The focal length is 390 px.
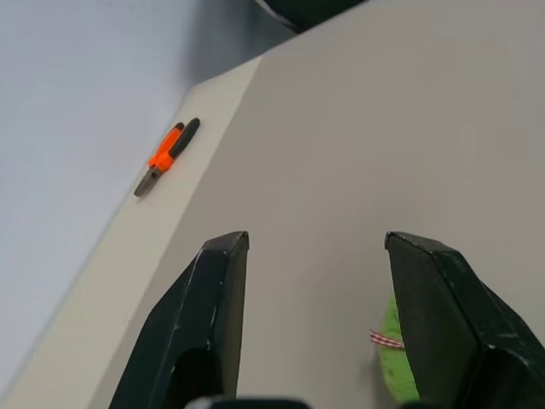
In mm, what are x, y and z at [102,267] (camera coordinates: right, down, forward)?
(-215, 81, 499)

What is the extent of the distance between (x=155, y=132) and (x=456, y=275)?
2.123ft

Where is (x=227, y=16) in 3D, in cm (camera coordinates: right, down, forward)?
(-9.8, -41.2, 85.5)

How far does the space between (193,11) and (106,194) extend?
45.5 cm

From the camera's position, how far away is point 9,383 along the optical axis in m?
0.441

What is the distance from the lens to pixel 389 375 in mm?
173

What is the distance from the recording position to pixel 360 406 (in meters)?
0.187

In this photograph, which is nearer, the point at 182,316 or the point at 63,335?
the point at 182,316

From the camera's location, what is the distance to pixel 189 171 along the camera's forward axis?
20.49 inches

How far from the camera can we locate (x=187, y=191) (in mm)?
488

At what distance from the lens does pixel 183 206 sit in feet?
1.545

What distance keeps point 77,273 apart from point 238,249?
1.675 ft

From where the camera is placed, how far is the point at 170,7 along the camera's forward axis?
765 mm

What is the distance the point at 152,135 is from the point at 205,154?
174mm

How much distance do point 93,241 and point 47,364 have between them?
6.66 inches

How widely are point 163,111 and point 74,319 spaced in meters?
0.375

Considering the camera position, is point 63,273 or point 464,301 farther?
point 63,273

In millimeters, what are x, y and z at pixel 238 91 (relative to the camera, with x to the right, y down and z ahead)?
(-52, -172, 594)

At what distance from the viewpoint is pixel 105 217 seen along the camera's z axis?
22.31 inches

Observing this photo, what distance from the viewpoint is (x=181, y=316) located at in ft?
0.212

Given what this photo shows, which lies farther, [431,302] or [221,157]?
[221,157]
